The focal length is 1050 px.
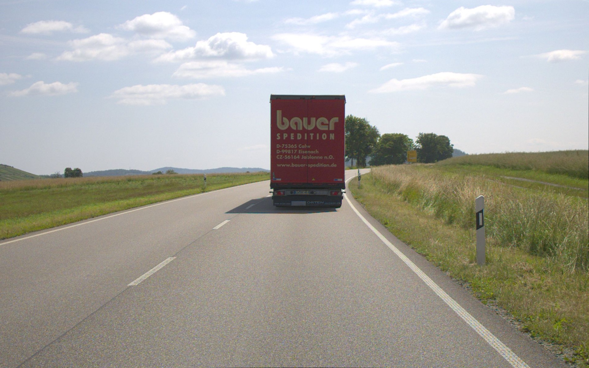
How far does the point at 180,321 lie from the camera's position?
10253mm

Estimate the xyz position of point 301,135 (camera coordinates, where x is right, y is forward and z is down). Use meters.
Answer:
(0.31, 35.00, -1.49)

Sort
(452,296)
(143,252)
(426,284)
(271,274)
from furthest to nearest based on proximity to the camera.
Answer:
(143,252) → (271,274) → (426,284) → (452,296)

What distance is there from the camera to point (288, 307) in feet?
36.8

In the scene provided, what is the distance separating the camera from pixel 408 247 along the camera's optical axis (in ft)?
64.4

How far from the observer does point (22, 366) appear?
8006 millimetres

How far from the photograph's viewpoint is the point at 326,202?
3509cm

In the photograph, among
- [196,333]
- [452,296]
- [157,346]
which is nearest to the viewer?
[157,346]

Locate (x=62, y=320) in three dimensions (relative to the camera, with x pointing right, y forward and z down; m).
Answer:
(-2.27, 10.36, 1.37)

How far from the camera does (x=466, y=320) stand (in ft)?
34.4

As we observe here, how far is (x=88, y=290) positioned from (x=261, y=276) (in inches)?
104

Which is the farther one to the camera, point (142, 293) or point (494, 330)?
point (142, 293)

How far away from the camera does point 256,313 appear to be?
10.9m

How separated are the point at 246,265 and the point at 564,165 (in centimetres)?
4407

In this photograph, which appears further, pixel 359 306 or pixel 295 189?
pixel 295 189

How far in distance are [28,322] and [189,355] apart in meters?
2.56

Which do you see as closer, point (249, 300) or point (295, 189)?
point (249, 300)

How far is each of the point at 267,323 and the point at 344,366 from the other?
205 cm

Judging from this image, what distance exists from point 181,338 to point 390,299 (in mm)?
3526

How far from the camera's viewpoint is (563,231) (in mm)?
17522

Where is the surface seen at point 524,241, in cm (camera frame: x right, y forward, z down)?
(430, 1949, 113)

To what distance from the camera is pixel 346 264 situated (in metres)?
16.3

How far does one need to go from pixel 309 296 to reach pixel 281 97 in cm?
2305
